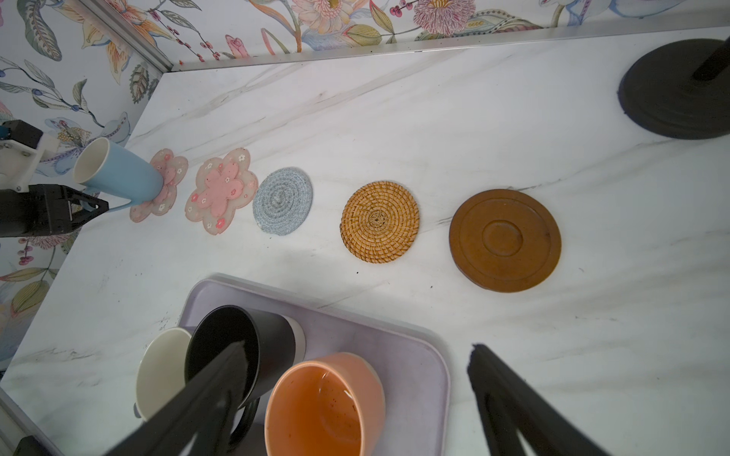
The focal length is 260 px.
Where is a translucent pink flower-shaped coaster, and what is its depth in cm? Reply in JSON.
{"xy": [226, 184], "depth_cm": 45.8}
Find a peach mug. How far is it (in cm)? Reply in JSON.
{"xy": [325, 410], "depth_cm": 28.1}
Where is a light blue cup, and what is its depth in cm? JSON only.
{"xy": [110, 170], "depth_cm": 42.2}
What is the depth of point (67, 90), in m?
0.555
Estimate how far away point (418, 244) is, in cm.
31.8
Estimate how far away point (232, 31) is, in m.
0.545
